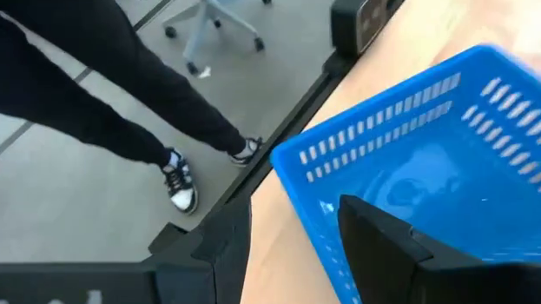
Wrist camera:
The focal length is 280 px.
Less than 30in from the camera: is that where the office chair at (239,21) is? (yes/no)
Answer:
No
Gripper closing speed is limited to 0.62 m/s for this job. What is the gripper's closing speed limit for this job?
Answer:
0.62 m/s
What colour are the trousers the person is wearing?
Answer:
Black
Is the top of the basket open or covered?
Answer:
Open
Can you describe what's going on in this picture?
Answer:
A blue plastic basket with slotted sides sits on a light wood-coloured table, with dark gripper fingers at the bottom of the view. Beyond the table edge, a person in dark trousers and black-and-white sneakers stands on a grey floor. The wheeled base of a chair is visible near the top.
